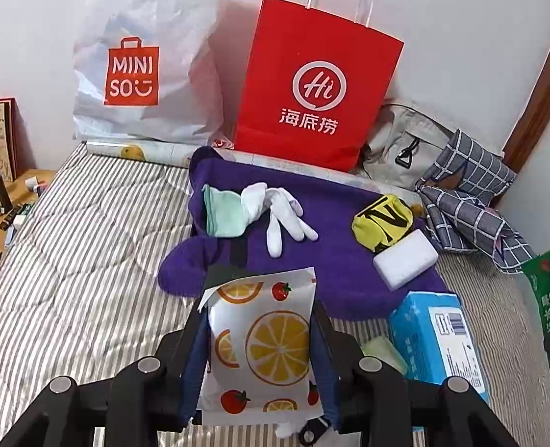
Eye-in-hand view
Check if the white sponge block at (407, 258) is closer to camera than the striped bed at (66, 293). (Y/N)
N

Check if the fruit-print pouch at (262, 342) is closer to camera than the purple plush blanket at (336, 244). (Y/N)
Y

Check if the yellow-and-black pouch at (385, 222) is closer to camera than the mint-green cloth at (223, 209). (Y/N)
N

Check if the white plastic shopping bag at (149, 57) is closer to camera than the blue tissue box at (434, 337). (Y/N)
N

